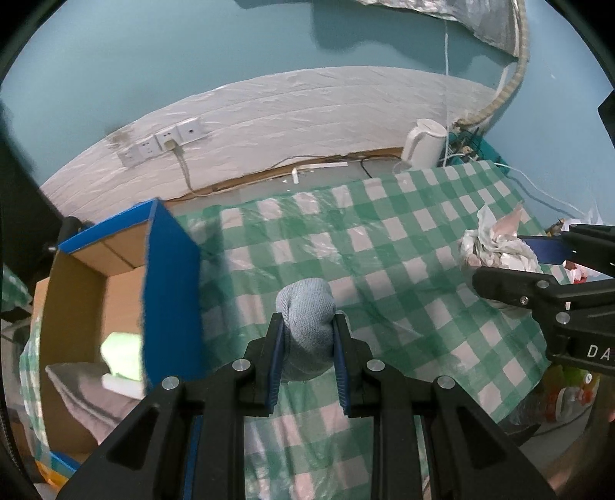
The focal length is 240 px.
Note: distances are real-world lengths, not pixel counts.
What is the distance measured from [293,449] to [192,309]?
0.602ft

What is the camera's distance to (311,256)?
0.297 m

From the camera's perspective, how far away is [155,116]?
537 mm

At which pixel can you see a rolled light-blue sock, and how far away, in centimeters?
(307, 308), 11.2 centimeters

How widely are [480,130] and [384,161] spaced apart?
0.576 metres

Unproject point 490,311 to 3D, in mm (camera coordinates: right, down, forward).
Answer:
(261, 73, 252)

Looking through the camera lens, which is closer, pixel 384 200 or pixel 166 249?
pixel 166 249

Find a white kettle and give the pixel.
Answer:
(423, 142)

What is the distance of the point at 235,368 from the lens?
0.240 feet

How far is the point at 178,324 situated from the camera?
0.645ft

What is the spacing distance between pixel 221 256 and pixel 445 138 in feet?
2.681

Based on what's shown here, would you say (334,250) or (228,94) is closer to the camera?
(334,250)

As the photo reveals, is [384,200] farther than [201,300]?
Yes

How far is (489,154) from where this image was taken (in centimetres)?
81.7

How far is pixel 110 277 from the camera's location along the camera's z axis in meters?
0.296

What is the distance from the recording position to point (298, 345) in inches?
4.27

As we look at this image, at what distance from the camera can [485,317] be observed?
0.817ft

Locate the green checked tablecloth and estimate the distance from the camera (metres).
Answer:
(404, 239), 0.314 metres

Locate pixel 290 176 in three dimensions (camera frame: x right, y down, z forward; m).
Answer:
(-0.060, -0.328, 0.894)
